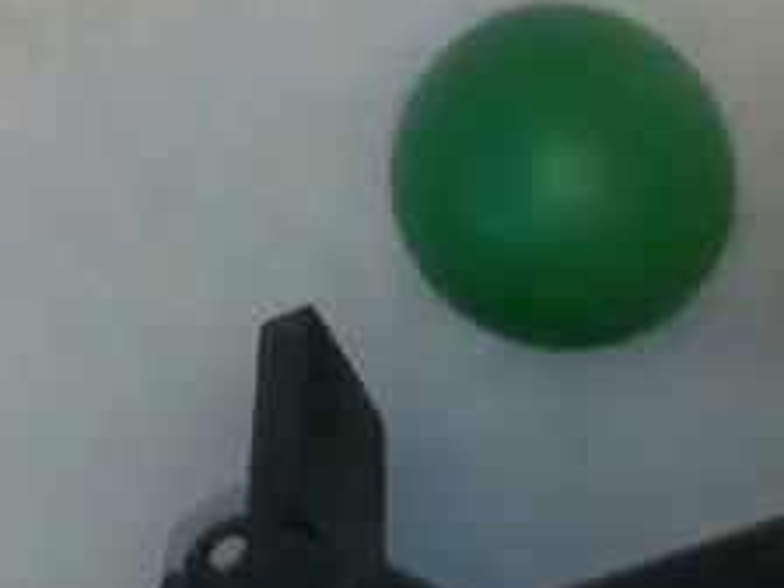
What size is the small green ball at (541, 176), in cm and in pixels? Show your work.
Real size ≈ 4.1 cm
Opposite edges: (393, 176), (733, 176)
Apparent size = 733 − 393 = 340 px
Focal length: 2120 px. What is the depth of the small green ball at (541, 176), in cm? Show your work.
Distance from the camera = focal length × real size ÷ apparent size = 2120 × 4.1 ÷ 340 = 25.6 cm
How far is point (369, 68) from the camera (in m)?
0.288
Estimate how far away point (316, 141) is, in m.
0.294
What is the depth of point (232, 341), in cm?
31.0
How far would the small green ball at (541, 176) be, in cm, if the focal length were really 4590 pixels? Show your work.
Distance from the camera = focal length × real size ÷ apparent size = 4590 × 4.1 ÷ 340 = 55.4 cm
